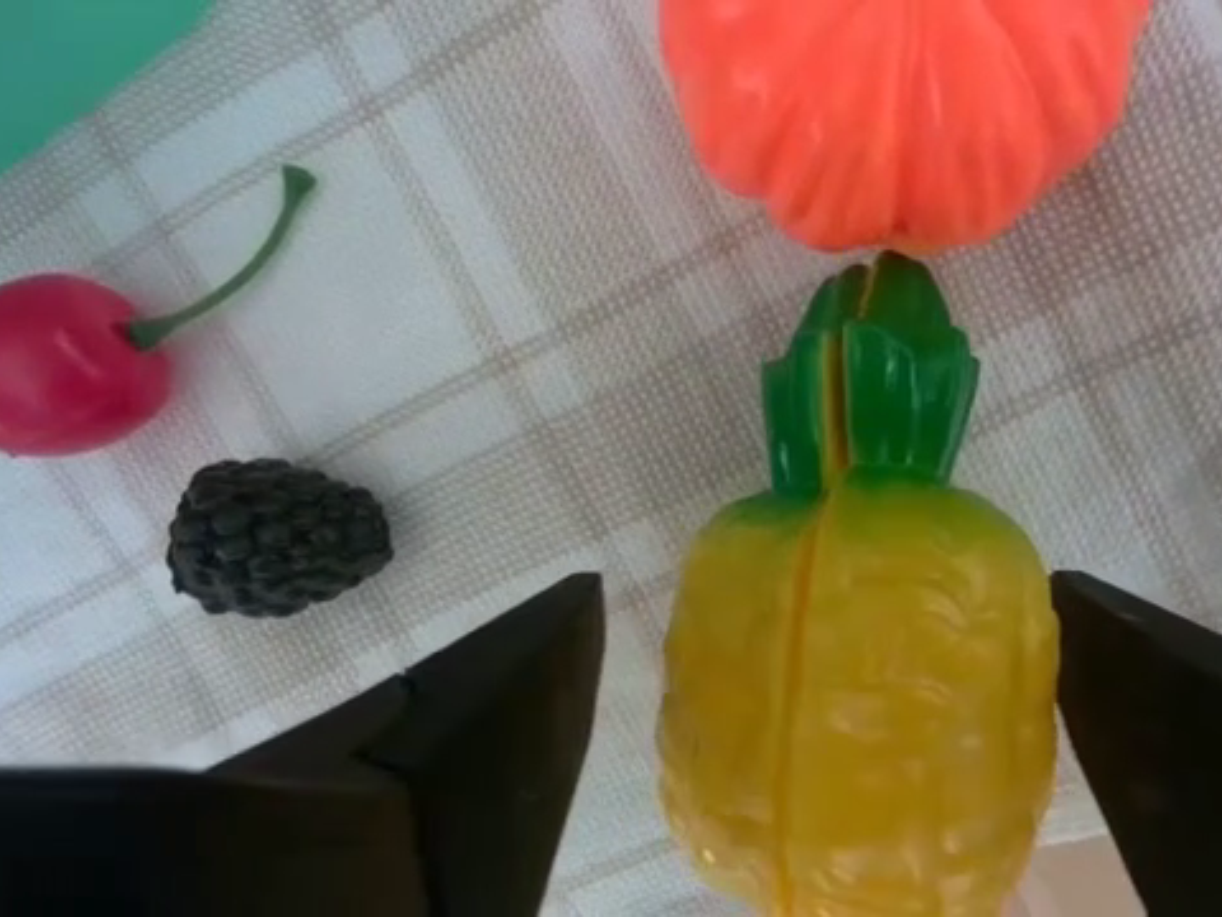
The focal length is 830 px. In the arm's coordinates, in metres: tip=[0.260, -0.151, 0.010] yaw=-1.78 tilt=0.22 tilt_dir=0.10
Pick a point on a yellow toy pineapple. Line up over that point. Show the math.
Yellow toy pineapple: at (854, 689)
Spot straight below the gripper: (809, 611)
Offset right in the picture ≈ 0.004 m
Offset up in the picture ≈ 0.002 m
Picture right, in the arm's axes = (cos(yaw), sin(yaw)) = (cos(-1.78), sin(-1.78)) = (-0.208, -0.978)
Picture up, in the arm's axes = (-sin(yaw), cos(yaw)) = (0.978, -0.208)
Move = offset right × picture right + offset up × picture up = 0.004 × (-0.208, -0.978) + 0.002 × (0.978, -0.208) = (0.001, -0.004) m
Target = tip + move = (0.260, -0.151) + (0.001, -0.004) = (0.261, -0.155) m
Length of the move = √(0.001² + (-0.004)²) = 0.004 m
Lined up to begin with (within 0.02 m)? 0.004 < 0.02, so yes
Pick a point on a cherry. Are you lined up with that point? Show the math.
Cherry: at (39, 370)
Spot straight below the gripper: (809, 611)
Offset right in the picture ≈ -0.099 m
Offset up in the picture ≈ 0.032 m
Picture right, in the arm's axes = (cos(yaw), sin(yaw)) = (cos(-1.78), sin(-1.78)) = (-0.208, -0.978)
Picture up, in the arm's axes = (-sin(yaw), cos(yaw)) = (0.978, -0.208)
Move = offset right × picture right + offset up × picture up = -0.099 × (-0.208, -0.978) + 0.032 × (0.978, -0.208) = (0.052, 0.090) m
Target = tip + move = (0.260, -0.151) + (0.052, 0.090) = (0.312, -0.061) m
Length of the move = √(0.052² + 0.090²) = 0.104 m
Lined up (within 0.02 m)? 0.104 ≥ 0.02, so no
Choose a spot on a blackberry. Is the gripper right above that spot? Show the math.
Blackberry: at (281, 533)
Spot straight below the gripper: (809, 611)
Offset right in the picture ≈ -0.071 m
Offset up in the picture ≈ 0.011 m
Picture right, in the arm's axes = (cos(yaw), sin(yaw)) = (cos(-1.78), sin(-1.78)) = (-0.208, -0.978)
Picture up, in the arm's axes = (-sin(yaw), cos(yaw)) = (0.978, -0.208)
Move = offset right × picture right + offset up × picture up = -0.071 × (-0.208, -0.978) + 0.011 × (0.978, -0.208) = (0.026, 0.067) m
Target = tip + move = (0.260, -0.151) + (0.026, 0.067) = (0.286, -0.084) m
Length of the move = √(0.026² + 0.067²) = 0.072 m
Lined up (within 0.02 m)? 0.072 ≥ 0.02, so no
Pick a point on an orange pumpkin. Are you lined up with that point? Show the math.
Orange pumpkin: at (892, 103)
Spot straight below the gripper: (809, 611)
Offset right in the picture ≈ 0.006 m
Offset up in the picture ≈ 0.057 m
Picture right, in the arm's axes = (cos(yaw), sin(yaw)) = (cos(-1.78), sin(-1.78)) = (-0.208, -0.978)
Picture up, in the arm's axes = (-sin(yaw), cos(yaw)) = (0.978, -0.208)
Move = offset right × picture right + offset up × picture up = 0.006 × (-0.208, -0.978) + 0.057 × (0.978, -0.208) = (0.054, -0.018) m
Target = tip + move = (0.260, -0.151) + (0.054, -0.018) = (0.314, -0.169) m
Length of the move = √(0.054² + (-0.018)²) = 0.057 m
Lined up (within 0.02 m)? 0.057 ≥ 0.02, so no
